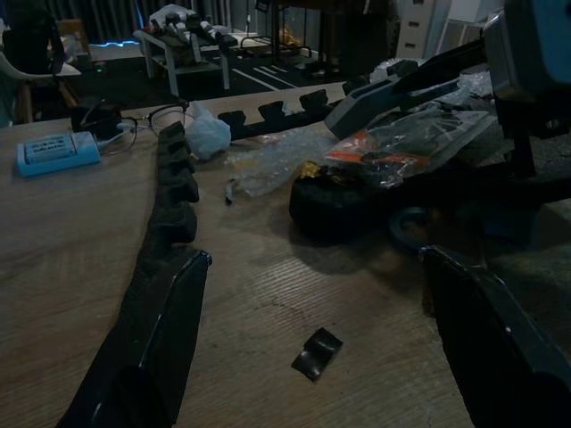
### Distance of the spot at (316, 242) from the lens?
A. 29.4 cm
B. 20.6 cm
A. 29.4 cm

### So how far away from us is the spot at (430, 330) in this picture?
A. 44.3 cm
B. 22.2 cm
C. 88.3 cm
B. 22.2 cm

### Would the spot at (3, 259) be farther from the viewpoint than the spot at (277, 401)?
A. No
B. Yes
B. Yes

